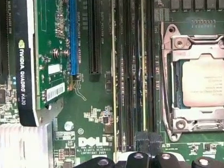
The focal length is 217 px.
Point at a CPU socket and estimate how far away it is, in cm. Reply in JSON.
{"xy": [207, 83], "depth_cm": 18.5}
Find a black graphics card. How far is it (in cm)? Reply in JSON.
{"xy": [27, 50], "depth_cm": 12.0}
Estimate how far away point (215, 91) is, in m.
0.185
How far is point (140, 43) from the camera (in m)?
0.188
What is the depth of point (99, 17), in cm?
18.8
